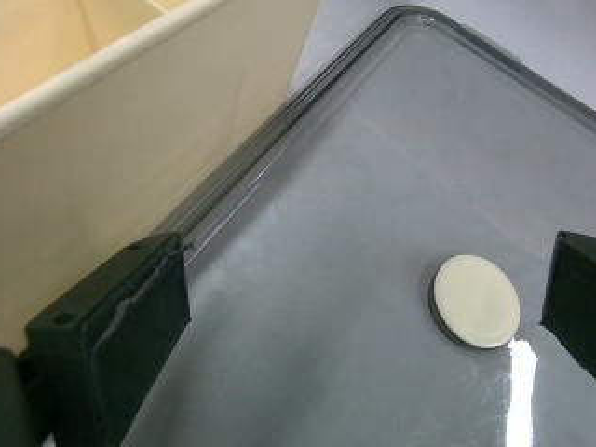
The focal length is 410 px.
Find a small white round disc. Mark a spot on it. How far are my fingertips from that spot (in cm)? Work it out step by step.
Where the fingertips would meet: pixel (358, 250), depth ≈ 11.4 cm
Small white round disc: pixel (475, 298), depth ≈ 14.9 cm
Forward = object depth - fingertip depth = 14.9 - 11.4 = 3.5 cm
Right of the fingertips ≈ 4.6 cm
Down from the fingertips ≈ 2.0 cm
Total distance = √(forward² + right² + down²) = √(3.5² + 4.6² + 2.0²) = 6.1 cm
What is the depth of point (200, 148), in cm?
12.3
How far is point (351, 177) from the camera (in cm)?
16.4
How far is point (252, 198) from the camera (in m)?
0.147
